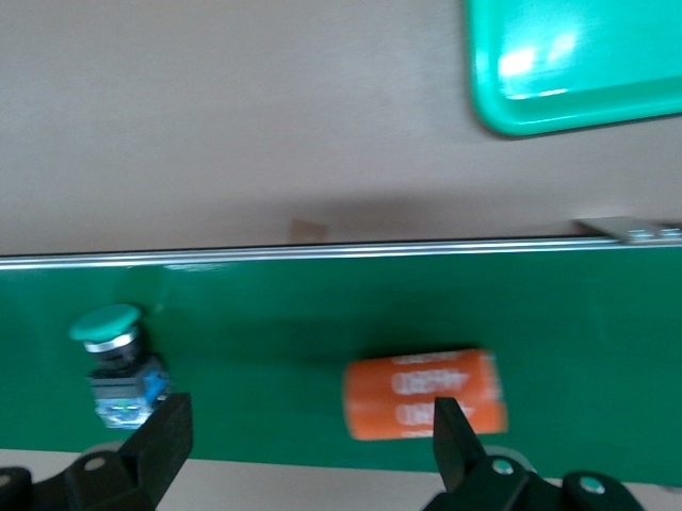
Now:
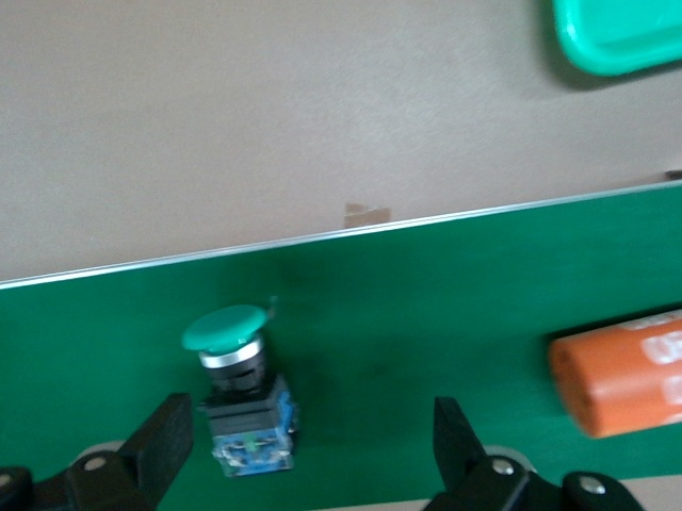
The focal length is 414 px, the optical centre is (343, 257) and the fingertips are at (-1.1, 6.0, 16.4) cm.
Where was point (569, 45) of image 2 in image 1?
[478, 104]
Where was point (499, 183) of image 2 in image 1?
[424, 216]
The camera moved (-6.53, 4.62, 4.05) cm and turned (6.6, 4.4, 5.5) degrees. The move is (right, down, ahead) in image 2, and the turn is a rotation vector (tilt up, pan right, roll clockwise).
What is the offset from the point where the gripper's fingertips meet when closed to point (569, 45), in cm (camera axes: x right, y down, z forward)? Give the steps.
Same point in image 1: (478, 104)
Lens distortion: small
Without the rotation = (478, 104) rotated by (-6.6, -4.4, -5.5) degrees = (427, 149)
Disparity in x = 427 - 569 = -142 px
Pixels from centre = 427 - 343 = 84 px
Depth = (focal length · move right - pixels from centre · move ahead) / disparity = (414 · (-6.53) - 84 · 4.05) / (-142) = (-2703.42 - 340.2) / (-142) = -3043.62 / (-142) = 21.4 cm
Right of the camera ≈ 11.8 cm
Down from the camera ≈ -11.1 cm
Offset = (right, down, depth) - fingertips = (11.8, -11.1, 21.4) - (-1.1, 6.0, 16.4) = (12.9, -17.1, 5.0) cm
Between the fingers? no
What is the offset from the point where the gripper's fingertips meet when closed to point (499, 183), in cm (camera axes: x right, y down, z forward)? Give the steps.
Same point in image 1: (424, 216)
Lens distortion: small
Without the rotation = (424, 216) rotated by (-6.6, -4.4, -5.5) degrees = (389, 258)
Disparity in x = 389 - 499 = -110 px
Pixels from centre = 389 - 343 = 46 px
Depth = (focal length · move right - pixels from centre · move ahead) / disparity = (414 · (-6.53) - 46 · 4.05) / (-110) = (-2703.42 - 186.3) / (-110) = -2889.72 / (-110) = 26.3 cm
Right of the camera = (x - centre x) · depth / focal length = (499 - 343) · 26.3 / 414 = 9.9 cm
Down from the camera = (y - centre y) · depth / focal length = (183 - 257) · 26.3 / 414 = -4.7 cm
Offset = (right, down, depth) - fingertips = (9.9, -4.7, 26.3) - (-1.1, 6.0, 16.4) = (11.0, -10.7, 9.9) cm
Between the fingers? no
